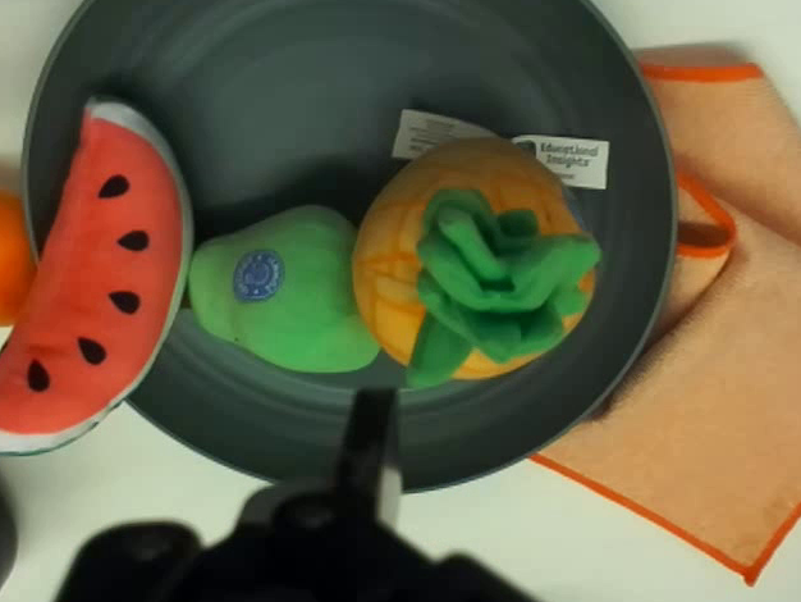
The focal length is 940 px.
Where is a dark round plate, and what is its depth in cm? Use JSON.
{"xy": [320, 12], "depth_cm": 34.4}
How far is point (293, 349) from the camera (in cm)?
35.4
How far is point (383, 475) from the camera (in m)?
0.13
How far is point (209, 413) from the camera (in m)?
0.42
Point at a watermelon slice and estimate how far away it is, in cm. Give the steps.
Location: (104, 297)
Edge pixels: (39, 451), (160, 135)
Size in pixels = √((160 − 39)² + (451 − 135)²) = 338 px
Real size ≈ 12.2 cm
Distance from the camera = focal length × real size ÷ size in pixels = 940 × 12.2 ÷ 338 = 33.9 cm
